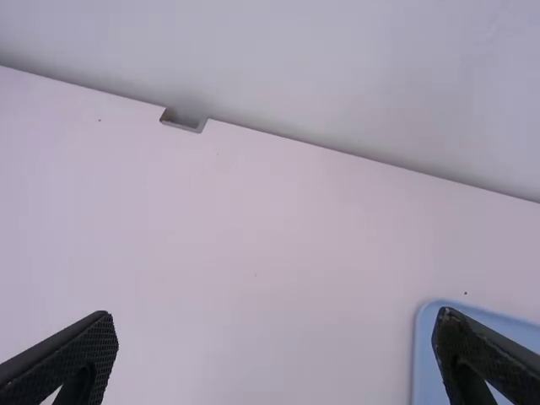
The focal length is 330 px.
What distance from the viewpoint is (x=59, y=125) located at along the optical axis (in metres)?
0.457

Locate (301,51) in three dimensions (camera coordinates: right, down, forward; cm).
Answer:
(3.6, -18.3, 38.8)

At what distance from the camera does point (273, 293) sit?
0.372 metres

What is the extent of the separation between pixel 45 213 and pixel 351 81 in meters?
0.404

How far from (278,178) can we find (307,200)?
50mm

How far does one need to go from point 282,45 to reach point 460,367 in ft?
1.263

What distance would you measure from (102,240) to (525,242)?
21.06 inches

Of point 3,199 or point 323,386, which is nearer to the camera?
point 323,386

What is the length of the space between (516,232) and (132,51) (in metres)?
0.576

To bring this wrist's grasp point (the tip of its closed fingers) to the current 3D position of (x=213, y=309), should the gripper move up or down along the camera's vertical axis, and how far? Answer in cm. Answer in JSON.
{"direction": "down", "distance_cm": 7.6}

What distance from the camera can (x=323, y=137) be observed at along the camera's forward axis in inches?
19.55

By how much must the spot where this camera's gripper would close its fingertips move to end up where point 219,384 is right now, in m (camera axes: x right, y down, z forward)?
(-0.051, 0.140, 0.229)

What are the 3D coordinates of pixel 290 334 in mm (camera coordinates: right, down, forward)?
(21, 137, 352)

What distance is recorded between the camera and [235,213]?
416mm

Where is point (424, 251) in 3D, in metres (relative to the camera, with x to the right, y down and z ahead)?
(0.193, 0.057, 0.414)

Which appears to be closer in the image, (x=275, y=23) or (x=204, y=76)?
(x=275, y=23)

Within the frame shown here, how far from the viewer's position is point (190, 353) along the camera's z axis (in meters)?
0.335

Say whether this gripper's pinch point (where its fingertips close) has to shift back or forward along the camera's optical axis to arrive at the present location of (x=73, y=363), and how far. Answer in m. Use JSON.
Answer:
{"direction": "back", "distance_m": 0.019}

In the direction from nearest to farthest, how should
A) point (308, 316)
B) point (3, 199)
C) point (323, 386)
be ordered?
point (323, 386), point (308, 316), point (3, 199)

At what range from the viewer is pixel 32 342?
327 mm

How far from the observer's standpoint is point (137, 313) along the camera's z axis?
1.143ft

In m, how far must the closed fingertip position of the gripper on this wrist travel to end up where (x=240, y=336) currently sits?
0.273

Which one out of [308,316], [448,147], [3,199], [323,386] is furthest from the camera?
[448,147]

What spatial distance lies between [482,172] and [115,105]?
1.787ft

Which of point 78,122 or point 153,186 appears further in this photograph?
point 78,122

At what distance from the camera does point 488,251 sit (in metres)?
0.422

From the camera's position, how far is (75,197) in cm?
40.6
